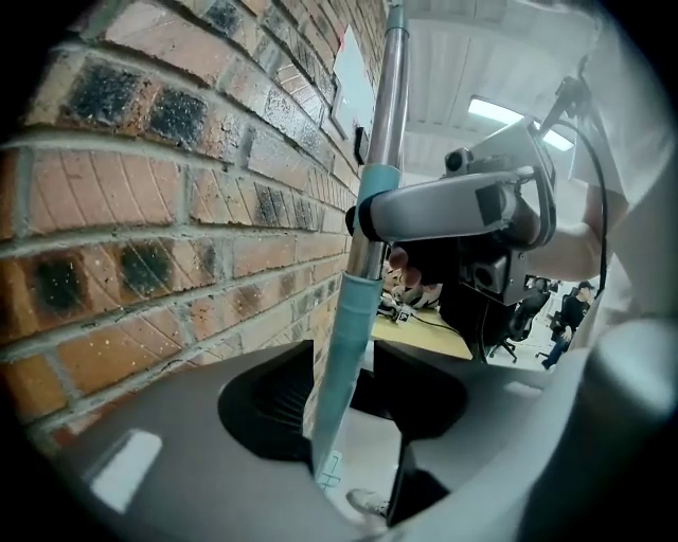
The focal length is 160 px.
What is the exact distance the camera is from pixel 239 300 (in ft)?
0.57

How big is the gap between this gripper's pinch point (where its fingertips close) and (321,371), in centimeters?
59.3

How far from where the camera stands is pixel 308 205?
26.4cm

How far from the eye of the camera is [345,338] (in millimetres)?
89

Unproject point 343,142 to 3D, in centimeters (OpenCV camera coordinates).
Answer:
(0.7, -29.1, 31.7)

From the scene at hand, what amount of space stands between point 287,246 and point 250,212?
0.284 ft

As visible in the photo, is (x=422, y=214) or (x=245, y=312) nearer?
(x=422, y=214)

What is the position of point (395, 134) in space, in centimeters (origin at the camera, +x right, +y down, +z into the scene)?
(3.2, -7.6, 7.4)

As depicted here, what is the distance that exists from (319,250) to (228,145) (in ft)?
0.83

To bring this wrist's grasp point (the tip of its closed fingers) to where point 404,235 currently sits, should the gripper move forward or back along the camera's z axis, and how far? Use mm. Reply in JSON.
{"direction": "back", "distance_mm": 40}

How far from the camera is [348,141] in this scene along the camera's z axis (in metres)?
0.33

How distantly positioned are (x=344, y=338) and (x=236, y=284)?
0.482 ft

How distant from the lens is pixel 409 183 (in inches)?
139.00

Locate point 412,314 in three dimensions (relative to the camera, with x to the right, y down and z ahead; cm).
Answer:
(41.8, 28.0, 86.1)

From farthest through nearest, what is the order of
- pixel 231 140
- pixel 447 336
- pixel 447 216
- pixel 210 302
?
pixel 447 336 > pixel 210 302 > pixel 231 140 > pixel 447 216

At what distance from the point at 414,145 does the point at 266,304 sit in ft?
11.34

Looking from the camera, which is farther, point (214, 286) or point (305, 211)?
point (305, 211)

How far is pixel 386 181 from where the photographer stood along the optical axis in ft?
0.25

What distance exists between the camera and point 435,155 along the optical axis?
2.44m

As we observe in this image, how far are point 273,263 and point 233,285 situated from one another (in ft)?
0.23

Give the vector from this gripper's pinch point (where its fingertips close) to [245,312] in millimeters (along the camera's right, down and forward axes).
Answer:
(-131, 6, 74)

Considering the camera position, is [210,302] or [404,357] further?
[210,302]

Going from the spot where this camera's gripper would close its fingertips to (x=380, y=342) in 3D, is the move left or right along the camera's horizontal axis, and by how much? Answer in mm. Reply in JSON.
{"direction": "right", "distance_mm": 18}

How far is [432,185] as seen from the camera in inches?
2.45

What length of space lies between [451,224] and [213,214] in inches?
7.17

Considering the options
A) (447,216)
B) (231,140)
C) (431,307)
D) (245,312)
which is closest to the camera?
(447,216)

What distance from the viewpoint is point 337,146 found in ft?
0.97
